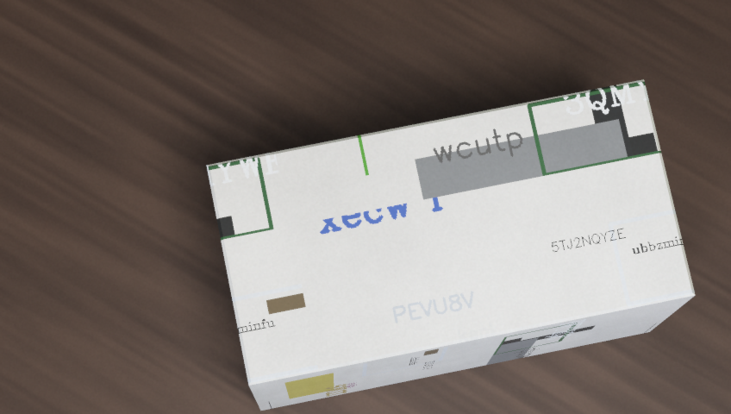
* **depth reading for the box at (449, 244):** 50.5 cm
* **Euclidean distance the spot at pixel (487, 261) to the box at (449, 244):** 1.1 cm
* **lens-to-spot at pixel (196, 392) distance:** 57.5 cm
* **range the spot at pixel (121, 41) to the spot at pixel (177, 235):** 6.3 cm
